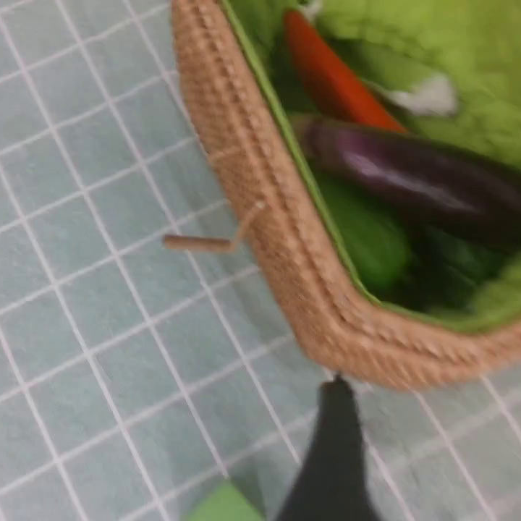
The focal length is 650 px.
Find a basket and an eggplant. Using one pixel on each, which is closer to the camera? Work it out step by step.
Basket: at (376, 344), depth ≈ 26.8 cm
Eggplant: at (453, 190), depth ≈ 33.0 cm
Compare the depths: 26.8 < 33.0
Closer to the camera: basket
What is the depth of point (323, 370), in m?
0.39
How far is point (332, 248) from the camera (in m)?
0.27
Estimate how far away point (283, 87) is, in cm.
41.0
